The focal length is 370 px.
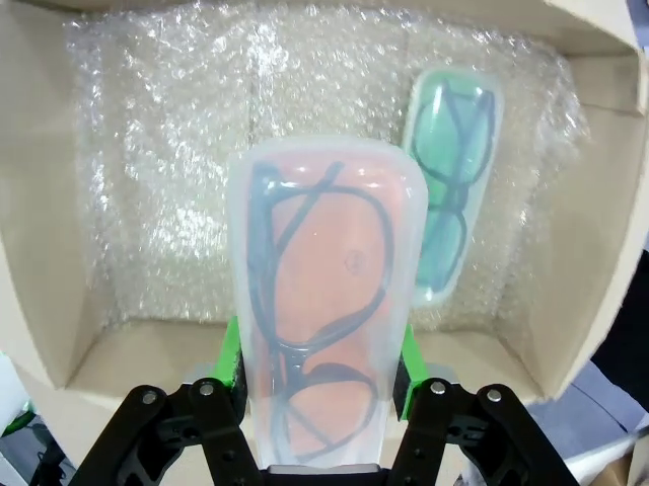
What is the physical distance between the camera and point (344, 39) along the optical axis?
207mm

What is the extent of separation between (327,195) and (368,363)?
0.062 meters

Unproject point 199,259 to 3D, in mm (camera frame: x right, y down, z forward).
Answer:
(-94, 7, 262)

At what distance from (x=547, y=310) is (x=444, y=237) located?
10.7 centimetres

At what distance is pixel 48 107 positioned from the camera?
17.1 centimetres

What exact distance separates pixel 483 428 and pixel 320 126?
7.78 inches

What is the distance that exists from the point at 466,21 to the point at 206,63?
6.77 inches

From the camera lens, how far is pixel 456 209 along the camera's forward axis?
224 mm

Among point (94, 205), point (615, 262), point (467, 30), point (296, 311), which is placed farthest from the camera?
point (94, 205)

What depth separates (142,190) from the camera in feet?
0.779

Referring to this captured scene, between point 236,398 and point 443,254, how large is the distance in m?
0.172

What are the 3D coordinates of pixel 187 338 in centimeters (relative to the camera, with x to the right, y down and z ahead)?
(-10.8, 7.0, 26.7)

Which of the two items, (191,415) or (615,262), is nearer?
(191,415)

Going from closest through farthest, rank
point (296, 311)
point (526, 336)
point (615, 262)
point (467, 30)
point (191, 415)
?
point (191, 415)
point (296, 311)
point (615, 262)
point (467, 30)
point (526, 336)

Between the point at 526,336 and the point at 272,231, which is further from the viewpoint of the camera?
the point at 526,336

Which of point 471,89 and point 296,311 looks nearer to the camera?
point 296,311

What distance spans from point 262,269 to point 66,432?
1.637ft

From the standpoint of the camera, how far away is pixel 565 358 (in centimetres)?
21.6

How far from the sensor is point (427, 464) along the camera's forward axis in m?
0.074

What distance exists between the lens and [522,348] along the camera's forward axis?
26.5 cm

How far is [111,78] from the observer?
0.203m

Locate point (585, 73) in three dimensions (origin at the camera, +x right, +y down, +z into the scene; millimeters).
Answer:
(180, -122, 186)

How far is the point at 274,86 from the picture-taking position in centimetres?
21.7
